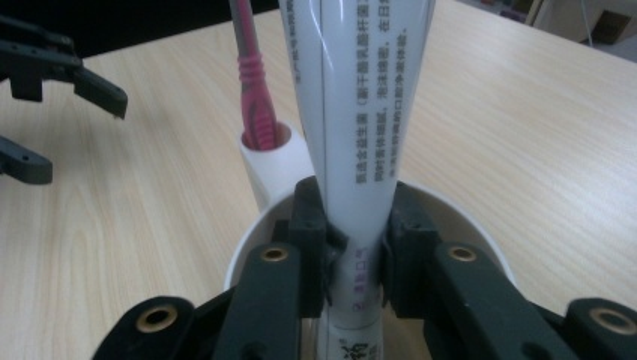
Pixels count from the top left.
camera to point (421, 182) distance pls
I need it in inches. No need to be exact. Roughly 9 in.
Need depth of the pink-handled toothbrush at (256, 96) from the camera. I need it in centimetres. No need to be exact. Roughly 12 cm from the viewpoint.
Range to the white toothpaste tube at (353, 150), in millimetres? It's 65 mm away.
